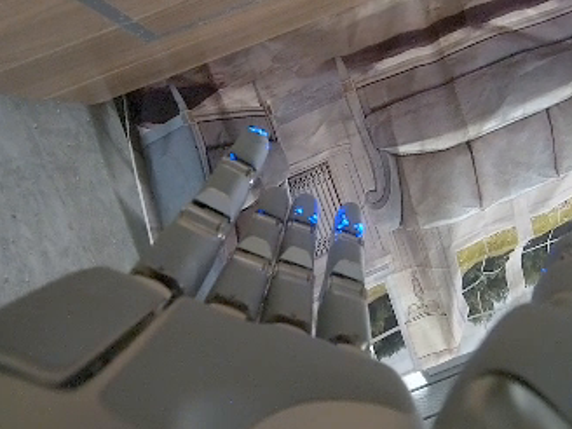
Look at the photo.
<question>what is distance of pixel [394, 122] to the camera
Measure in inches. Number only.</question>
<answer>31.3</answer>
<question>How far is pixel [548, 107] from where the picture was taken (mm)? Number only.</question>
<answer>787</answer>
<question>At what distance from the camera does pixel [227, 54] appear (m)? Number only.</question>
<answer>0.821</answer>
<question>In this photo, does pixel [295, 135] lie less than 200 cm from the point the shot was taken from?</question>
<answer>Yes</answer>
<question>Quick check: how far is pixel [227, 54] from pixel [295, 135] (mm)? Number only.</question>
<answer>201</answer>
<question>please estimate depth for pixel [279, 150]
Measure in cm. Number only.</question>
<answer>87.0</answer>
